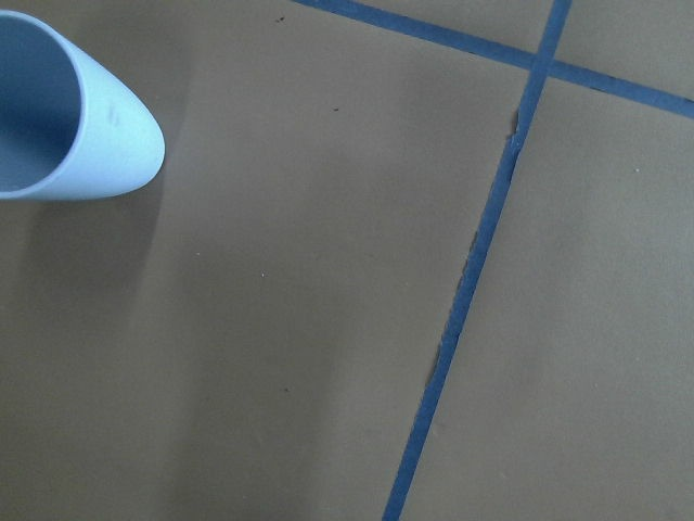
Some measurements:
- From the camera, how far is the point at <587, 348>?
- 0.302 metres.
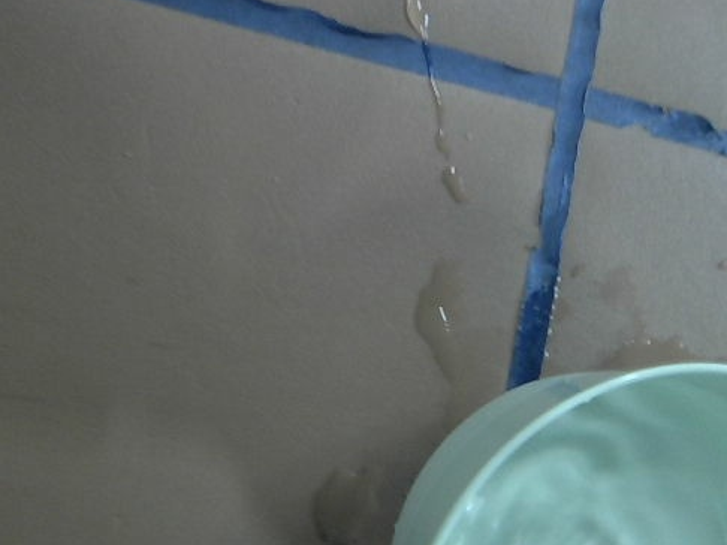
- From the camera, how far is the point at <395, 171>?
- 0.199 metres.
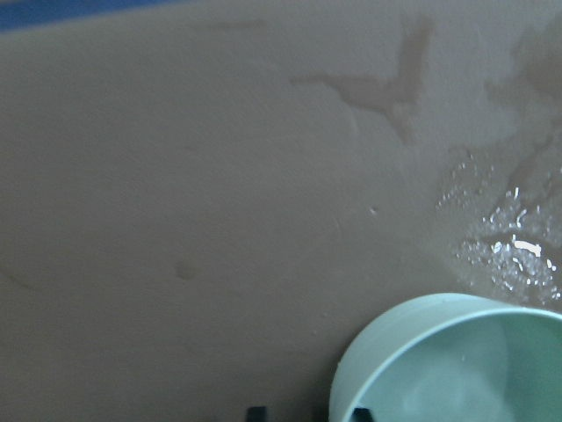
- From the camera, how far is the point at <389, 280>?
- 0.175 metres.
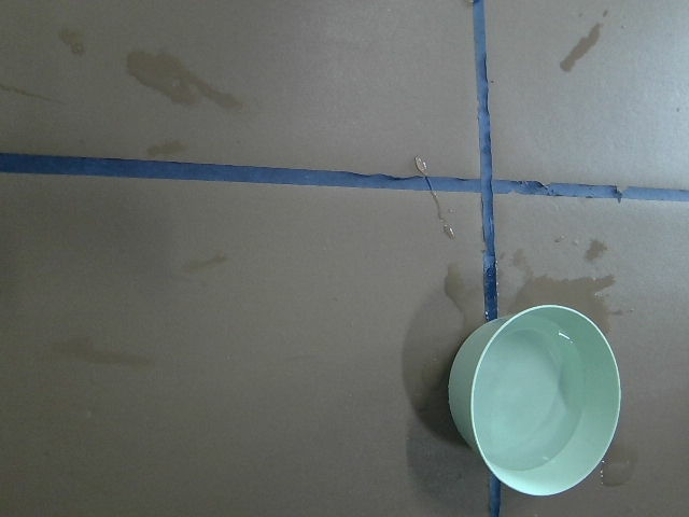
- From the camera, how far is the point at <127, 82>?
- 0.281 metres.
